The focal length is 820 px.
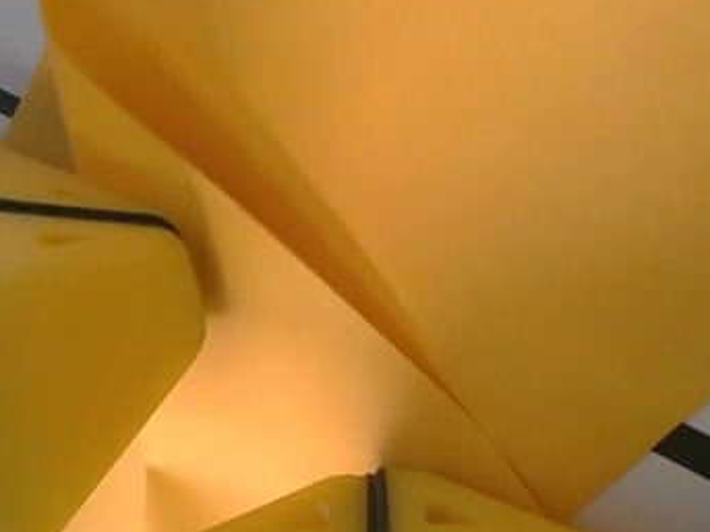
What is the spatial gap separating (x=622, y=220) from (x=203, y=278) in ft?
0.183

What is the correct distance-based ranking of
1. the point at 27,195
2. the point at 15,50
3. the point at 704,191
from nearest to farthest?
the point at 704,191 → the point at 27,195 → the point at 15,50

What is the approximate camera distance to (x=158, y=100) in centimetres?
10.8

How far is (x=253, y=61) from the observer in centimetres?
9.7

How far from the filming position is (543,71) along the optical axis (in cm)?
7.6

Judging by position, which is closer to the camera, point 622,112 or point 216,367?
point 622,112

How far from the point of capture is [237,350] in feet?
0.352

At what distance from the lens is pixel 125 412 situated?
0.088 meters

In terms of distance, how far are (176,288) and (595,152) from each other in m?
0.048

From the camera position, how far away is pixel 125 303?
8.6 centimetres

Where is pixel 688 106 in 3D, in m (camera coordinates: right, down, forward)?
(0.029, -0.014, 0.069)

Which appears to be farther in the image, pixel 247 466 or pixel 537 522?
pixel 247 466

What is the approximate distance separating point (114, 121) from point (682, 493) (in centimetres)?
8.3

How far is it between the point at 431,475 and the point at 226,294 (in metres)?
0.035

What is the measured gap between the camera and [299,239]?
0.098 meters

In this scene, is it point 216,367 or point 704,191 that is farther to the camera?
point 216,367

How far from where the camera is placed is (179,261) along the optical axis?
93 millimetres

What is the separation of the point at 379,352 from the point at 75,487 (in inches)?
1.36

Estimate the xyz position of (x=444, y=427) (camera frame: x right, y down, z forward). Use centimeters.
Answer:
(1.0, 1.7, 9.0)

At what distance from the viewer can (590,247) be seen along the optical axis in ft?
0.252

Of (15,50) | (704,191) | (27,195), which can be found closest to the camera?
(704,191)

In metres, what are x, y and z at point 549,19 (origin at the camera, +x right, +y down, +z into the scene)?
(0.018, -0.023, 0.075)
